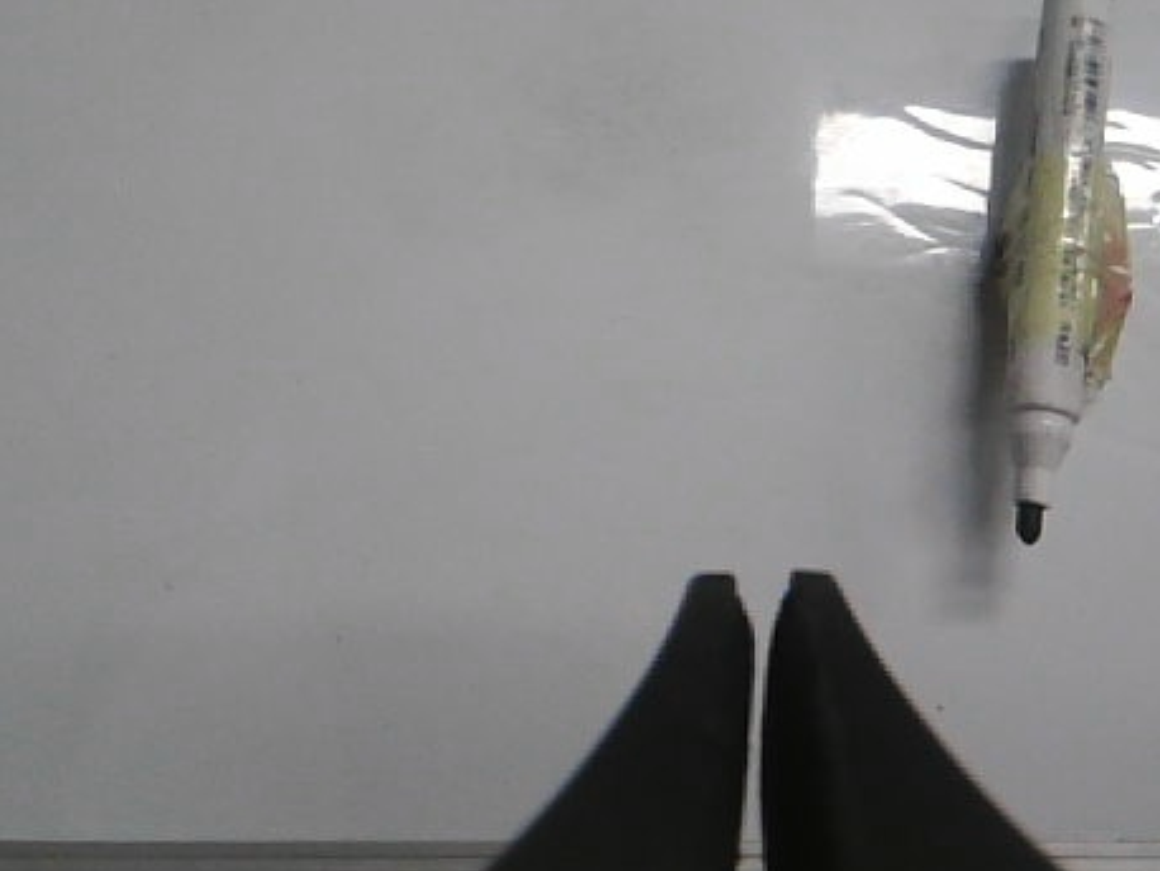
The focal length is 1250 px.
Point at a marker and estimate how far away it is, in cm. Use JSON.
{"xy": [1062, 244], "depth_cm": 25.7}
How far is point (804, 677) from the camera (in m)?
0.092
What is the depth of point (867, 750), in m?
0.082
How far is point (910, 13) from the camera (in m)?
0.306
